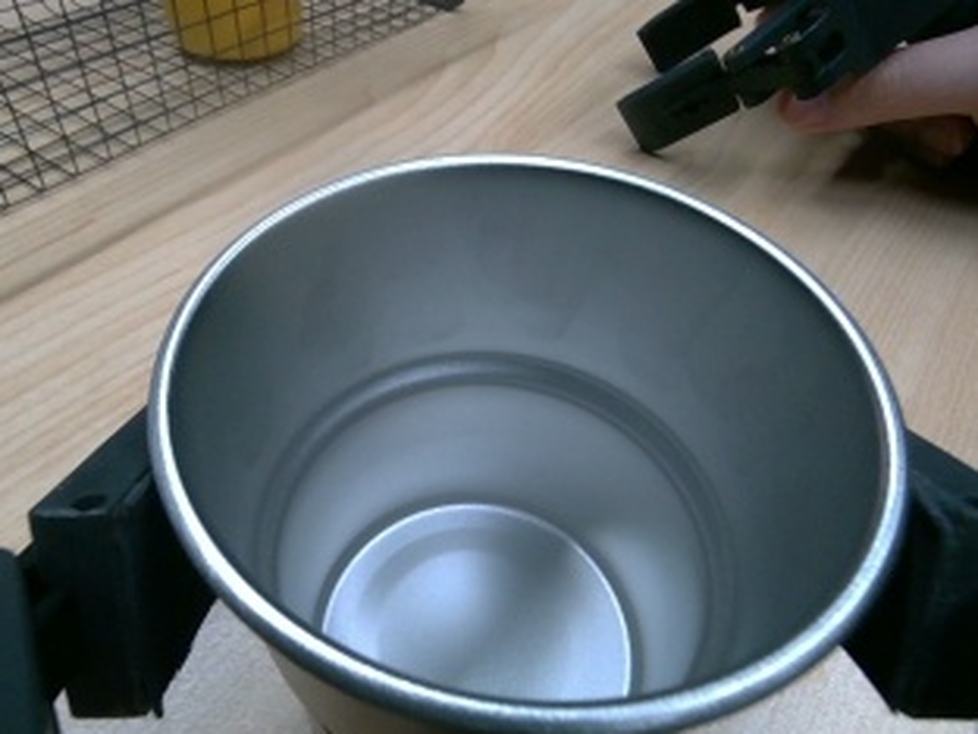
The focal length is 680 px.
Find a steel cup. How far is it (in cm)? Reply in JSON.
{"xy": [518, 456], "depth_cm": 12.1}
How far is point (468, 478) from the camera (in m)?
0.126
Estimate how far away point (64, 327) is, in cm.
19.5
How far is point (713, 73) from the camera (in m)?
0.236
